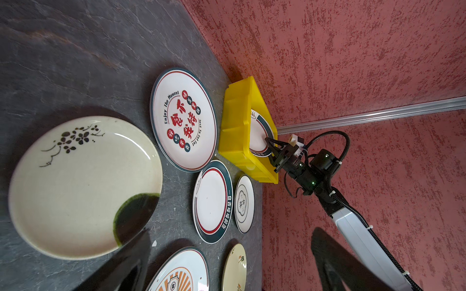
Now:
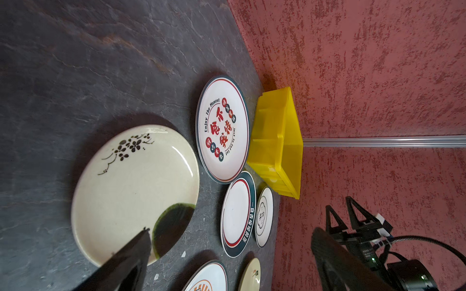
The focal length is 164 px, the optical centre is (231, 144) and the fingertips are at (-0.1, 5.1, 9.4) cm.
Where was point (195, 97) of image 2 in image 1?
[149, 90]
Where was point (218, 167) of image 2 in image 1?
[184, 157]
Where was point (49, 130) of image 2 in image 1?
out of view
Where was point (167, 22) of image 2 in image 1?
[108, 18]
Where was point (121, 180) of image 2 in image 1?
[69, 172]
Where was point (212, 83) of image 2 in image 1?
[165, 75]
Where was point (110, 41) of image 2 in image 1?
[41, 36]
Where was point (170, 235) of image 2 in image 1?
[133, 224]
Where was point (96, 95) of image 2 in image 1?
[30, 90]
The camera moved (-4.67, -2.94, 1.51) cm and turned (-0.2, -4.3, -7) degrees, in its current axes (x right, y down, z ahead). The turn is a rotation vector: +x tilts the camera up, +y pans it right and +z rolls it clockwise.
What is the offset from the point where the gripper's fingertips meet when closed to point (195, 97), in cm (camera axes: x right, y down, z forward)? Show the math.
Same point in image 1: (149, 90)
Lens distortion: small
Corrected for the turn = (149, 90) rotated by (0.2, 4.3, 7) degrees = (171, 83)
Parallax in x = 171 − 195 = -24 px
Pixels from centre = 171 − 231 = -60 px
Depth = (focal length × move right − pixels from centre × move ahead) ÷ parallax = (164 × (-4.67) − (-60) × 1.51) ÷ (-24) = (-765.88 − (-90.6)) ÷ (-24) = -675.28 ÷ (-24) = 28.1 cm
Right of the camera ≈ -6.1 cm
Down from the camera ≈ -7.5 cm
From the fingertips = (right, down, depth) − fingertips = (-6.1, -7.5, 28.1) − (-0.1, 5.1, 9.4) = (-6.0, -12.6, 18.7) cm
If I closed now, would that point be between the fingertips? no
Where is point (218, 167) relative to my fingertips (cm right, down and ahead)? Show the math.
Same point in image 1: (184, 157)
Lens distortion: small
Corrected for the turn = (184, 157) rotated by (0.2, 4.3, 7) degrees = (196, 151)
Parallax in x = 196 − 218 = -22 px
Pixels from centre = 196 − 231 = -35 px
Depth = (focal length × move right − pixels from centre × move ahead) ÷ parallax = (164 × (-4.67) − (-35) × 1.51) ÷ (-22) = (-765.88 − (-52.85)) ÷ (-22) = -713.03 ÷ (-22) = 32.4 cm
Right of the camera ≈ -2.6 cm
Down from the camera ≈ 4.3 cm
From the fingertips = (right, down, depth) − fingertips = (-2.6, 4.3, 32.4) − (-0.1, 5.1, 9.4) = (-2.5, -0.8, 23.0) cm
If I closed now, would that point be between the fingertips? no
